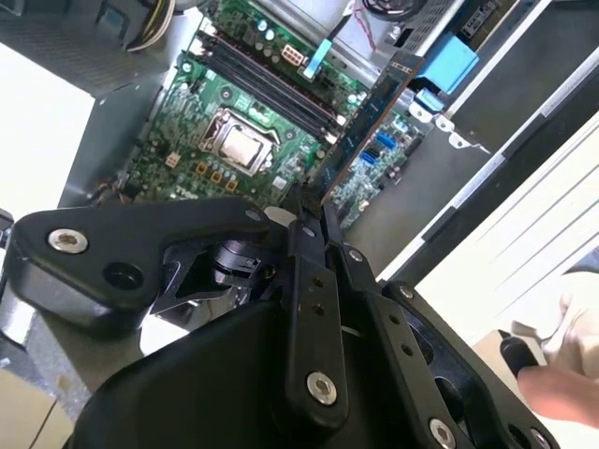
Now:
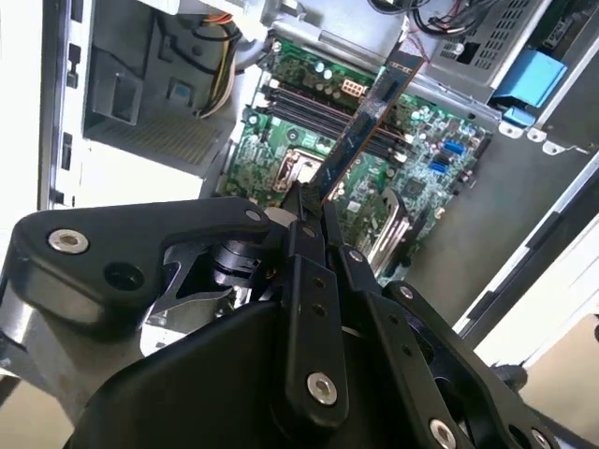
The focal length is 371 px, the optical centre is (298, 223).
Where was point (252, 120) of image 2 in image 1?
[185, 67]
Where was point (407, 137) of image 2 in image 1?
[340, 118]
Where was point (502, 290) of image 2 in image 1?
[393, 280]
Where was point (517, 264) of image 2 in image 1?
[411, 255]
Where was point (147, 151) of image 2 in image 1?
[38, 56]
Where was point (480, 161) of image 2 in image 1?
[409, 159]
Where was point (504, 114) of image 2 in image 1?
[416, 95]
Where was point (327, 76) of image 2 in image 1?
[268, 37]
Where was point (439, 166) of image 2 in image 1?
[369, 156]
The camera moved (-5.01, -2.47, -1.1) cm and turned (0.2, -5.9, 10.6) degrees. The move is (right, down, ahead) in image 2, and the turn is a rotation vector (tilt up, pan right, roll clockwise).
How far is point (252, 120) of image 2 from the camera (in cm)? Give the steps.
Same point in image 1: (185, 67)
Lens distortion: small
Without the rotation = (185, 67) rotated by (-0.2, 5.9, -10.6) degrees = (200, 92)
Disparity in x = 200 - 252 = -52 px
Pixels from centre = 200 - 298 = -98 px
Depth = (focal length * move right - pixels from centre * move ahead) / disparity = (371 * (-5.01) - (-98) * (-1.1)) / (-52) = (-1858.71 - 107.8) / (-52) = -1966.51 / (-52) = 37.8 cm
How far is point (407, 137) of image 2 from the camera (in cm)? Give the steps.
Same point in image 1: (340, 118)
Lens distortion: small
Without the rotation = (340, 118) rotated by (-0.2, 5.9, -10.6) degrees = (359, 108)
Disparity in x = 359 - 407 = -48 px
Pixels from centre = 359 - 298 = 61 px
Depth = (focal length * move right - pixels from centre * move ahead) / disparity = (371 * (-5.01) - 61 * (-1.1)) / (-48) = (-1858.71 - (-67.1)) / (-48) = -1791.61 / (-48) = 37.3 cm
